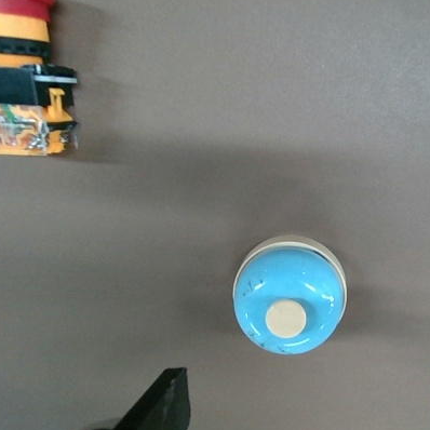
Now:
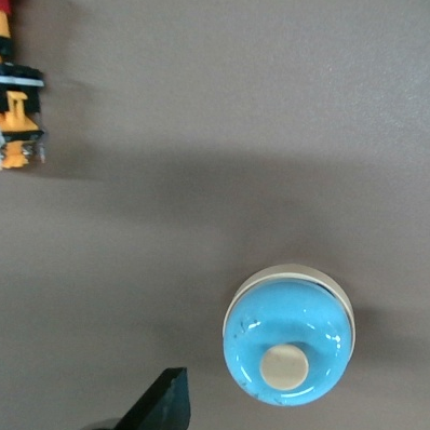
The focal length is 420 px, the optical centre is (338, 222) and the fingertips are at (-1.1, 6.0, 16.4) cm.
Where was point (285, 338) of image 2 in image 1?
[287, 295]
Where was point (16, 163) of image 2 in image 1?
[56, 149]
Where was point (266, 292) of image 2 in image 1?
[270, 257]
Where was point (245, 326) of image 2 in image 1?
[253, 286]
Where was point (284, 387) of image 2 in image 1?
[286, 335]
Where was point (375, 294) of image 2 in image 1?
[364, 261]
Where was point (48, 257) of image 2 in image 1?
[81, 231]
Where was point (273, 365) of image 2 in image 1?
[277, 317]
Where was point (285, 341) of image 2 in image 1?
[287, 298]
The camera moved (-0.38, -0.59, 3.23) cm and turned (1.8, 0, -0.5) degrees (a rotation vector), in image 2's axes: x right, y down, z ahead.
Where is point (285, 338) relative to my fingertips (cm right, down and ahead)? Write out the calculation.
Same point in image 1: (287, 295)
Lens distortion: small
Without the rotation = (287, 295) rotated by (-1.8, 0, 0.5) degrees = (286, 308)
Disparity in y = 308 - 338 = -30 px
Pixels from centre = 308 - 222 = 86 px
Depth = (focal length * move down - pixels from centre * move ahead) / disparity = (420 * (-0.59) - 86 * 3.23) / (-30) = (-247.8 - 277.78) / (-30) = -525.58 / (-30) = 17.5 cm
Right of the camera = (x - centre x) * depth / focal length = (285 - 338) * 17.5 / 420 = -2.2 cm
Down from the camera = (y - centre y) * depth / focal length = (338 - 222) * 17.5 / 420 = 4.8 cm
Offset = (right, down, depth) - fingertips = (-2.2, 4.8, 17.5) - (-1.1, 6.0, 16.4) = (-1.1, -1.2, 1.1) cm
Would closing now pinch that exact spot? maybe
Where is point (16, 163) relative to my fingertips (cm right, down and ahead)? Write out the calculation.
Same point in image 1: (56, 149)
Lens distortion: small
Without the rotation = (56, 149) rotated by (-1.8, 0, 0.5) degrees = (58, 160)
Disparity in x = 58 - 16 = 42 px
Pixels from centre = 58 - 338 = -280 px
Depth = (focal length * move right - pixels from centre * move ahead) / disparity = (420 * (-0.38) - (-280) * 3.23) / 42 = (-159.6 - (-904.4)) / 42 = 744.8 / 42 = 17.7 cm
Right of the camera ≈ -13.8 cm
Down from the camera ≈ -2.5 cm
Offset = (right, down, depth) - fingertips = (-13.8, -2.5, 17.7) - (-1.1, 6.0, 16.4) = (-12.7, -8.5, 1.3) cm
Would closing now pinch that exact spot? no
